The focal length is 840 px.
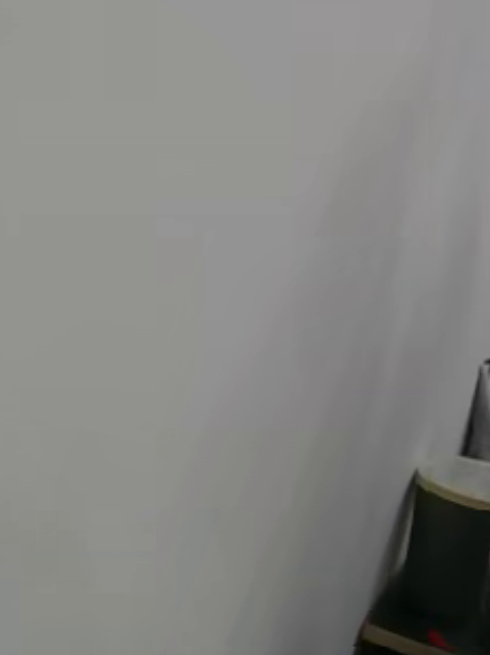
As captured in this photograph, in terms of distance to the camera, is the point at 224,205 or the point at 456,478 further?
the point at 456,478

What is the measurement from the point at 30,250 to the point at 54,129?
2.06 inches

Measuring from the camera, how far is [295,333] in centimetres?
72.2

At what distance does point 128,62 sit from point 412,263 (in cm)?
72.1

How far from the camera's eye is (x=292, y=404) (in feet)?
2.488

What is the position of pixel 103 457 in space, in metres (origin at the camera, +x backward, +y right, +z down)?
(-0.460, -0.078, 0.072)

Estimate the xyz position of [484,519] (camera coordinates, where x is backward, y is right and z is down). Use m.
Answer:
(-1.411, 0.411, 0.329)

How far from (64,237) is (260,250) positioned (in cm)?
24.1

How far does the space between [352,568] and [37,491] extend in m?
0.851

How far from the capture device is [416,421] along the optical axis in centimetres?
137.3

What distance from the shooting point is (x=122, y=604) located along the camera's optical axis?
0.524 m

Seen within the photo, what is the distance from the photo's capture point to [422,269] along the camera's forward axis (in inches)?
44.61

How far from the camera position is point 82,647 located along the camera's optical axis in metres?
0.488

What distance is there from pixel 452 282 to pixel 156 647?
0.933 metres

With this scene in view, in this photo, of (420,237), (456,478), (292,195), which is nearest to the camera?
(292,195)

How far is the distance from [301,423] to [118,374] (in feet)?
1.197

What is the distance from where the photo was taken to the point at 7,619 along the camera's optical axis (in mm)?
407

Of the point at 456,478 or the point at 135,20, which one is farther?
the point at 456,478

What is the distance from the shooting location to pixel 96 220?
0.406m

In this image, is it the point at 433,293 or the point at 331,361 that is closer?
the point at 331,361

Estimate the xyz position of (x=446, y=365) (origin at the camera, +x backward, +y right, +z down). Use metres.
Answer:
(-1.522, 0.367, 0.071)

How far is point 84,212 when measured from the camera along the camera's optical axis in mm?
394

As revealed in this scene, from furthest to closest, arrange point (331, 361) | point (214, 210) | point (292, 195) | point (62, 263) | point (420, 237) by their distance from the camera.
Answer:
point (420, 237) → point (331, 361) → point (292, 195) → point (214, 210) → point (62, 263)
